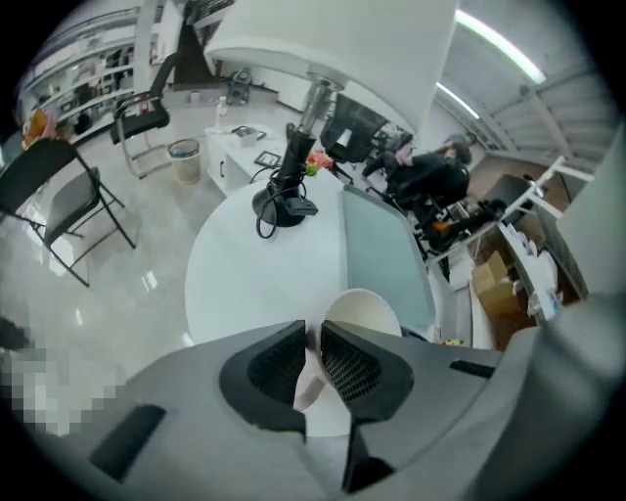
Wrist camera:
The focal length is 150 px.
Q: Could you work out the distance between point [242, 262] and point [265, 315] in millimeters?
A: 74 mm
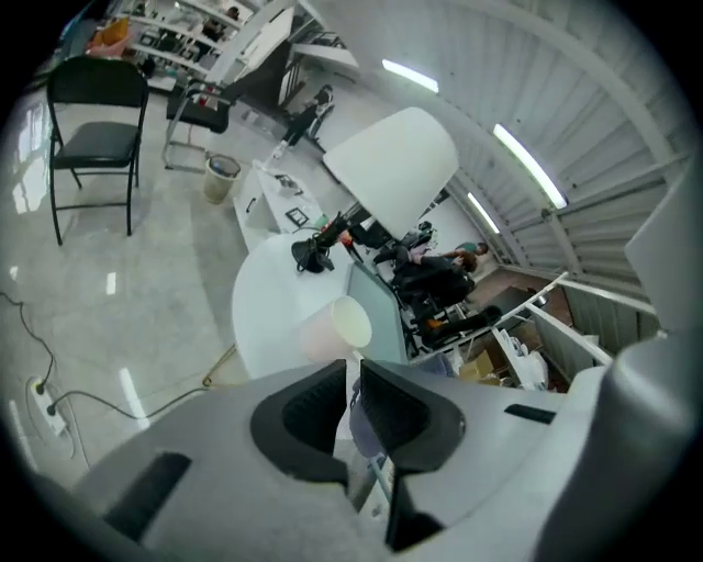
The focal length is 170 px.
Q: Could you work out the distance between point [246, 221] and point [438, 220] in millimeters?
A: 5025 mm
